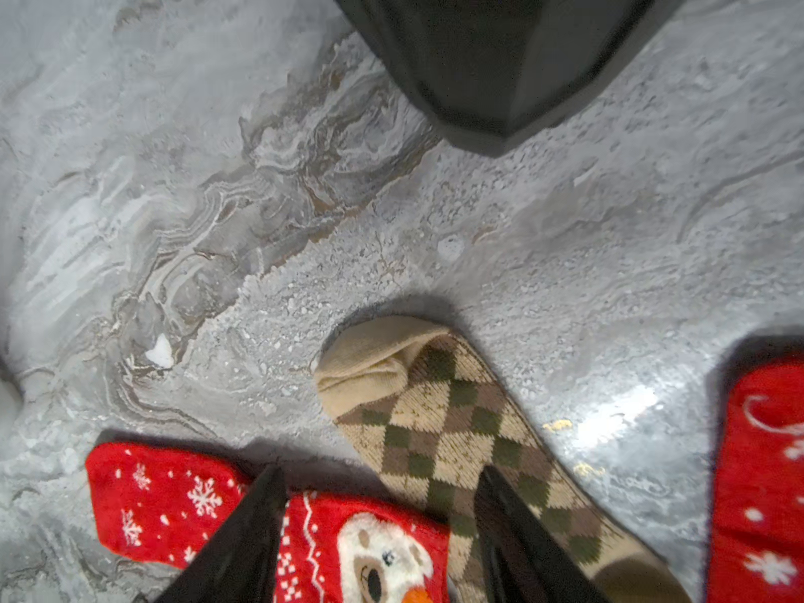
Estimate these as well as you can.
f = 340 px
How far are you from the argyle sock at x=415, y=400? Measure from the fingertips. In millimeters, please. Roughly is fine.
56mm
How far is the red sock at x=784, y=425 from the end of the gripper fingers (millimeters)? Roughly is fine.
132mm
